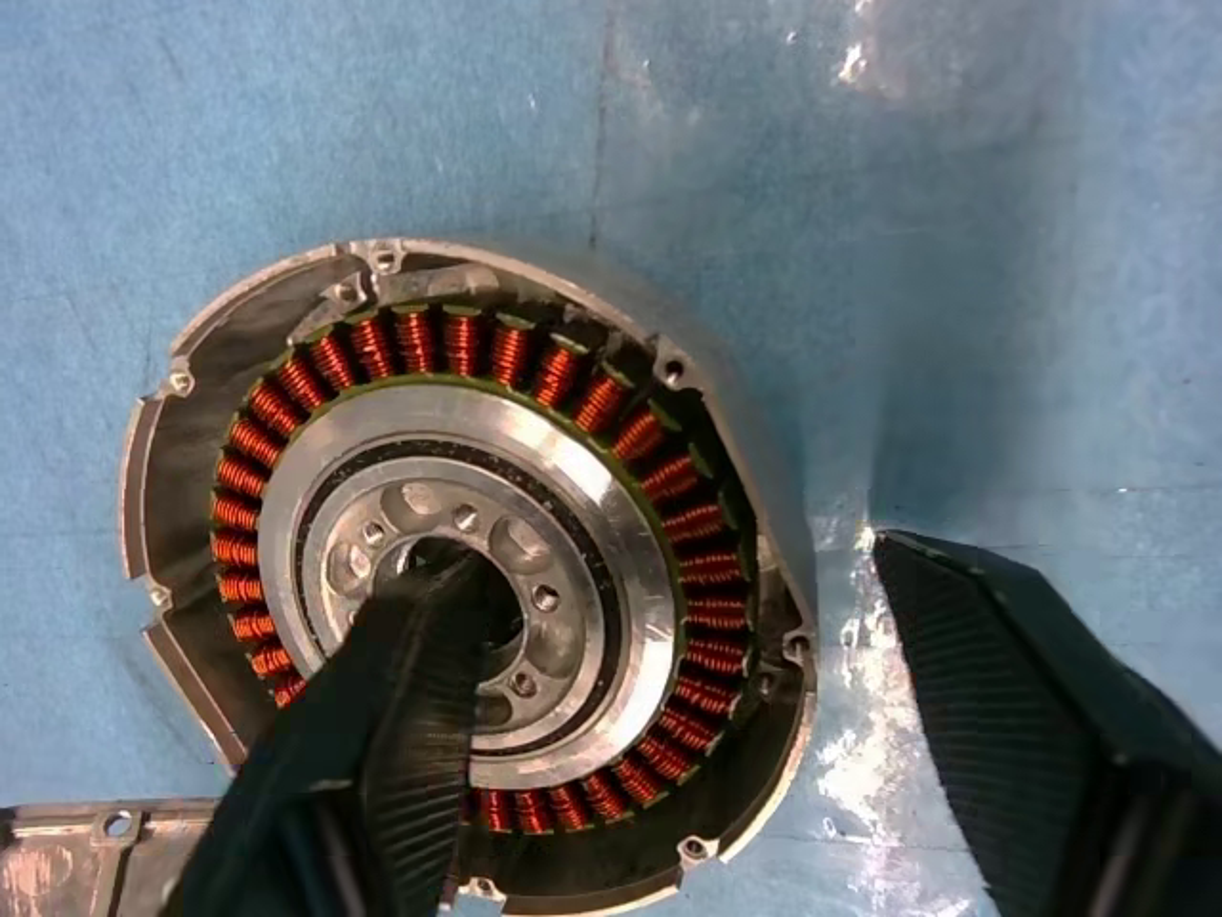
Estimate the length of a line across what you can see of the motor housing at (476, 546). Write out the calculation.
Actual size ≈ 9.8 cm
Opposite edges: (167, 378), (810, 727)
Size in the image = sqrt((810 - 167)^2 + (727 - 378)^2) = 732 px
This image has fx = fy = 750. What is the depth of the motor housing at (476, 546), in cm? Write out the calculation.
Depth = focal length * actual size / size in the image = 750 * 9.8 / 732 = 10.0 cm
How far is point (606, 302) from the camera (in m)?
0.086
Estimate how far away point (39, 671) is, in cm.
20.0
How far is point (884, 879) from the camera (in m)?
0.139
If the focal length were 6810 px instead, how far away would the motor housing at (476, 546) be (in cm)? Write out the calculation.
Depth = focal length * actual size / size in the image = 6810 * 9.8 / 732 = 91.2 cm
